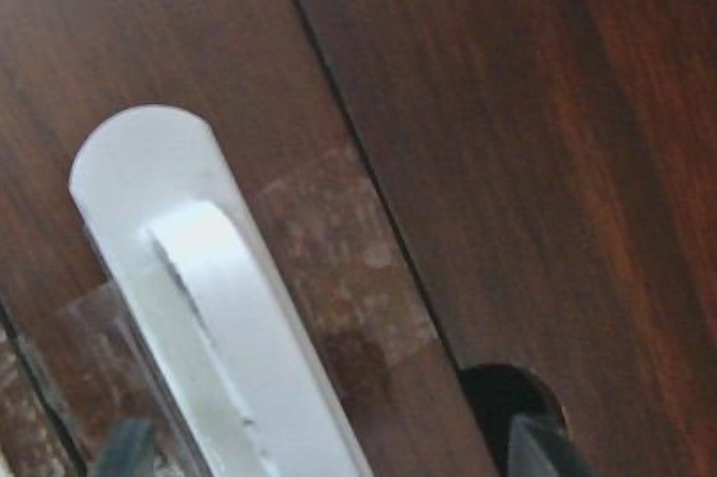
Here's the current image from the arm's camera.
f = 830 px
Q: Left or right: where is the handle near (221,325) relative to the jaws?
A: left
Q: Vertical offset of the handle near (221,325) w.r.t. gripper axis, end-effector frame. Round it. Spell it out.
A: up by one inch
